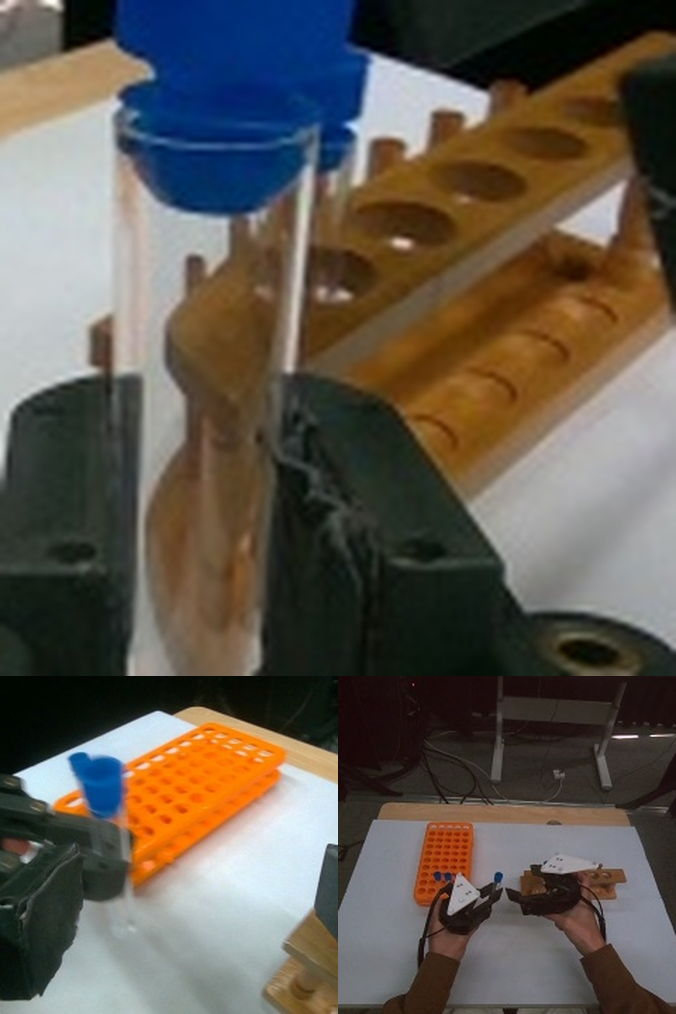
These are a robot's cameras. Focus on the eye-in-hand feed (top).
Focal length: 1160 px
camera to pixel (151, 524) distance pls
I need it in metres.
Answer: Estimated at 0.080m.
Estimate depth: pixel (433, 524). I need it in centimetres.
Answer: About 8.0cm.
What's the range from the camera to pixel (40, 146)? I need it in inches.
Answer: About 18.5in.
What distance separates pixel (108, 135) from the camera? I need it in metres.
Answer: Approximately 0.485m.
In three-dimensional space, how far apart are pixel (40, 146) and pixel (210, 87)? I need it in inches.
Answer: About 16.8in, straight-line.
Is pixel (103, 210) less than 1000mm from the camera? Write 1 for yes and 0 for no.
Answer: 1
